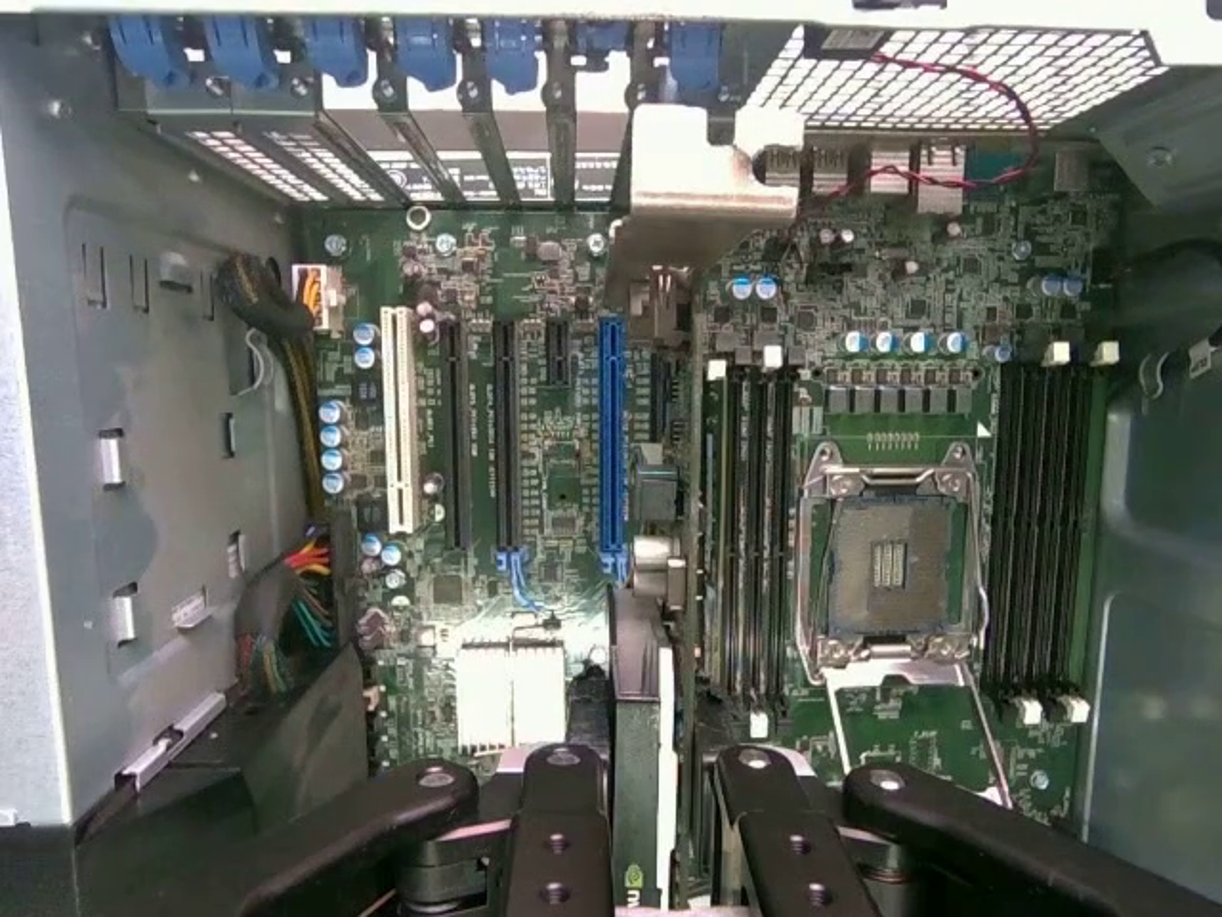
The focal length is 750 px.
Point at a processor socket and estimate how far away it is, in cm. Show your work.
Pixel: (894, 566)
Edge pixels: (889, 671), (892, 467)
Size in pixels = √((892 − 889)² + (671 − 467)²) = 204 px
Real size ≈ 8.5 cm
Depth = focal length × real size / size in pixels = 750 × 8.5 / 204 = 31.2 cm
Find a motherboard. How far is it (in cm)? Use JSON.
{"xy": [552, 478], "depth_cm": 30.3}
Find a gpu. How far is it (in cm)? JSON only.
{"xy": [642, 726], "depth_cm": 12.6}
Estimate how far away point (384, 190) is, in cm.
26.3
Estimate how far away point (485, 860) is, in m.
0.094
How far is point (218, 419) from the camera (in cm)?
23.3
